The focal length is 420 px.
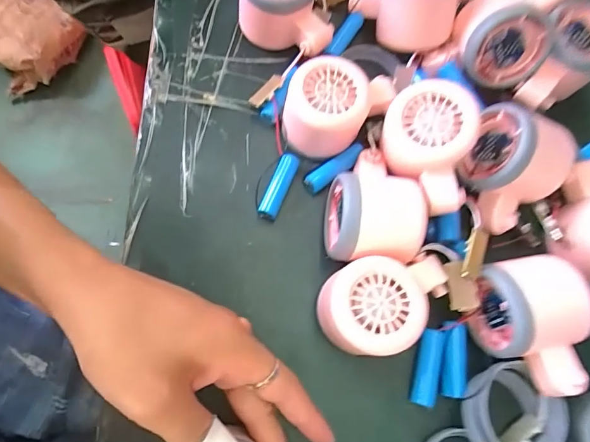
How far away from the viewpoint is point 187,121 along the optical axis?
323mm

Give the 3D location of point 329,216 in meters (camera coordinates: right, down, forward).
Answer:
(0.025, -0.004, 0.310)

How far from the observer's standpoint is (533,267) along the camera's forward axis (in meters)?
0.284

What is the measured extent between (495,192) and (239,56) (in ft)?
0.736

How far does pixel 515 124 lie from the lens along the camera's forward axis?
28.8 centimetres

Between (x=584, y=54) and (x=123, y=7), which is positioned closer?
(x=584, y=54)

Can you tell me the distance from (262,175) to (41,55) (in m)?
0.970

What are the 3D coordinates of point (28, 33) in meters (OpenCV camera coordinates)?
(-0.646, -0.455, 0.959)

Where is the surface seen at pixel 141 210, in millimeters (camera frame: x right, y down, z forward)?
(-112, -8, 295)

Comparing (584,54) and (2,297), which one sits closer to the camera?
(584,54)

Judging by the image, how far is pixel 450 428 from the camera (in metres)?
0.282

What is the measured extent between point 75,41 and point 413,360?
48.50 inches

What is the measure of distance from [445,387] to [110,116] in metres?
1.083

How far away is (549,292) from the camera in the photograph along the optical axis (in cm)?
27.9

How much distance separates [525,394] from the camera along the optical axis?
0.289 meters

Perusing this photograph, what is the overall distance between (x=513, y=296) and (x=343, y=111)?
15.9 cm

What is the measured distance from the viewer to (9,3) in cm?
93.9

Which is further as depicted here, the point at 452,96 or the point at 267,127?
the point at 267,127

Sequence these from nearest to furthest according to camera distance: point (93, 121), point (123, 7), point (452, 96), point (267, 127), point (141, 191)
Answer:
1. point (452, 96)
2. point (141, 191)
3. point (267, 127)
4. point (123, 7)
5. point (93, 121)

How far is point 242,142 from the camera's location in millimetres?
325

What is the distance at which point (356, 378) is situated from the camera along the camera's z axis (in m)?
0.291

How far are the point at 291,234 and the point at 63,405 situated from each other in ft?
0.903

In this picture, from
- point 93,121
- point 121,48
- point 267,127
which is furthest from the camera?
point 93,121
